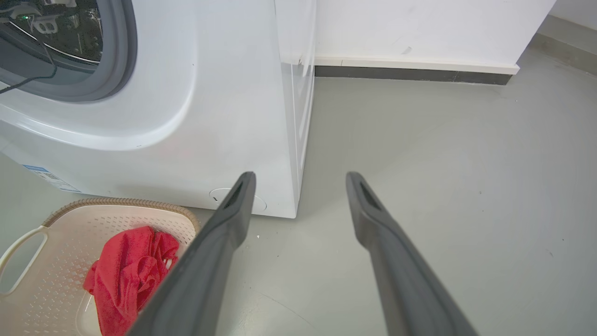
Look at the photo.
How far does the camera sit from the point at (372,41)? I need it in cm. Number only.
74.0
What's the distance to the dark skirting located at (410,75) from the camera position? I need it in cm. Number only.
80.5
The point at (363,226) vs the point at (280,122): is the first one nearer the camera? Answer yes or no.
Yes
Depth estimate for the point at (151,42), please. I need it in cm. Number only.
22.8
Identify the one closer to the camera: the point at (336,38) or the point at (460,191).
point at (460,191)
